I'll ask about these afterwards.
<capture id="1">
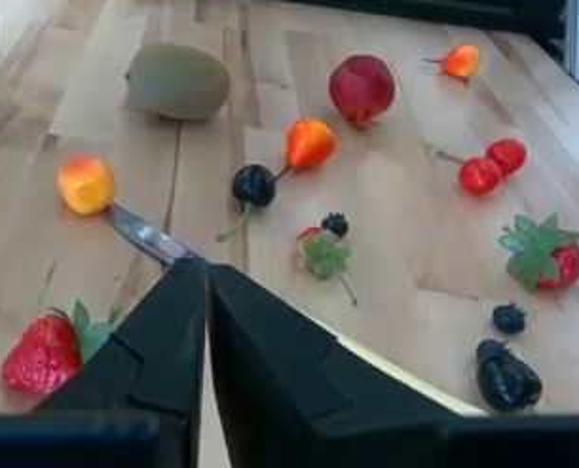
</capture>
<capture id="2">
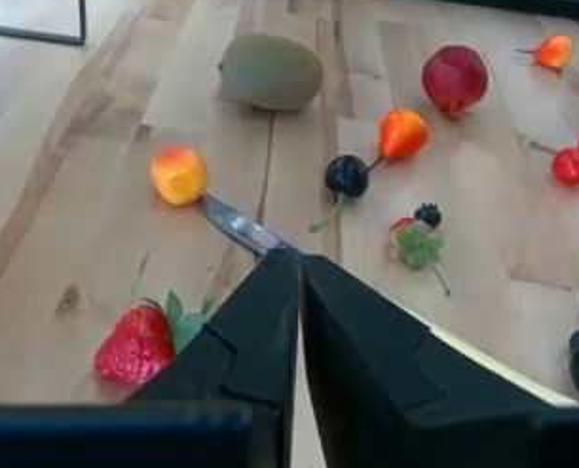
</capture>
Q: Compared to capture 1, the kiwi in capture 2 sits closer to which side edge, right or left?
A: Right.
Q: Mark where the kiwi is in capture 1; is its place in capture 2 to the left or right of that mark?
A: Right.
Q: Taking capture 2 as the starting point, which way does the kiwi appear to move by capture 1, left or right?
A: Left.
